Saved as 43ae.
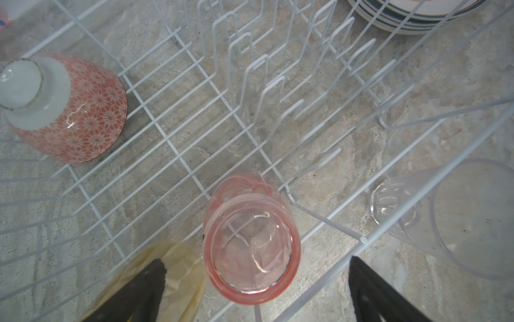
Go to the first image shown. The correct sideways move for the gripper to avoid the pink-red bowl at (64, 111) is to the right.
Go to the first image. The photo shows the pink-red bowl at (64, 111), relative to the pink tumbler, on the left.
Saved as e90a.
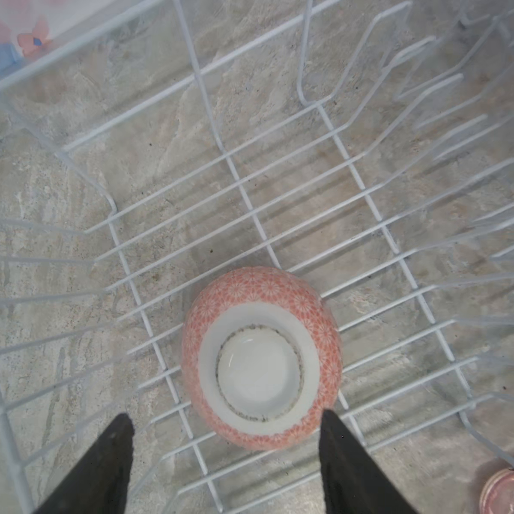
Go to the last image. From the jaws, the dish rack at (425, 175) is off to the right as seen in the photo.
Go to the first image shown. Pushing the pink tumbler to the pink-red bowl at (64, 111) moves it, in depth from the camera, farther
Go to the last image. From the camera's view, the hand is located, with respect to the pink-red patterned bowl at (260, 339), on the left.
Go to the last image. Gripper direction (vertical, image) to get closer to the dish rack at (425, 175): up.
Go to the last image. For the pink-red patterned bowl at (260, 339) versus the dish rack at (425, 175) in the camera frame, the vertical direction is down.
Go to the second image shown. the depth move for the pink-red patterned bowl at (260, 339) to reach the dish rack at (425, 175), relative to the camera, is farther
